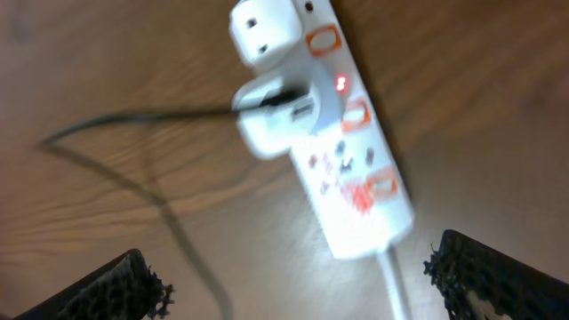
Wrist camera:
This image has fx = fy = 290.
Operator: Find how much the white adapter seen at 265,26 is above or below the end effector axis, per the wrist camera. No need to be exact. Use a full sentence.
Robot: For the arm to point straight at the white adapter seen at 265,26, its up/down shift in the gripper's own frame is 0.07 metres up.
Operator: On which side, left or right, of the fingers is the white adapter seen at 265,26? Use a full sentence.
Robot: To reach the white adapter seen at 265,26, the hand has to go left.
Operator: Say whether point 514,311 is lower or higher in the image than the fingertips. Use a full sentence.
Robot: Point 514,311 is lower in the image.
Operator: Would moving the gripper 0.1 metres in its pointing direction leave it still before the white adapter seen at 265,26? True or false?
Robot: true
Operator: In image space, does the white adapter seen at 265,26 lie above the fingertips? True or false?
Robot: True.
